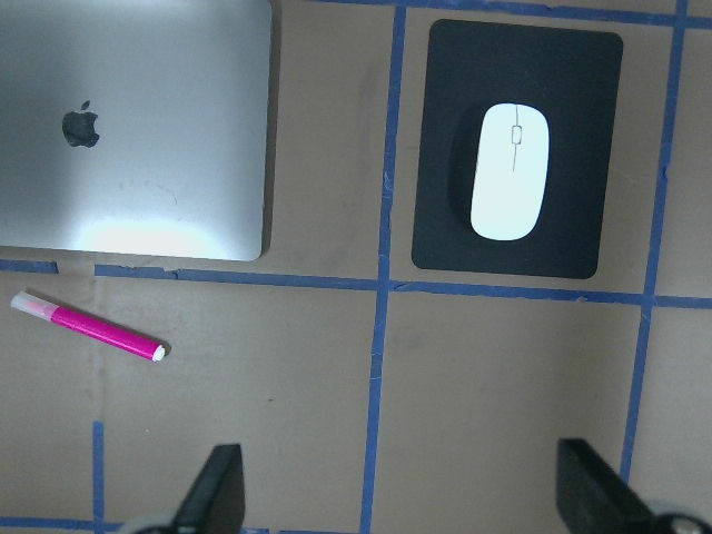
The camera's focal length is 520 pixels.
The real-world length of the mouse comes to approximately 11.3 centimetres.
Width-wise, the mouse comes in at 5.9 centimetres.
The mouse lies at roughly 42.1 centimetres from the camera.
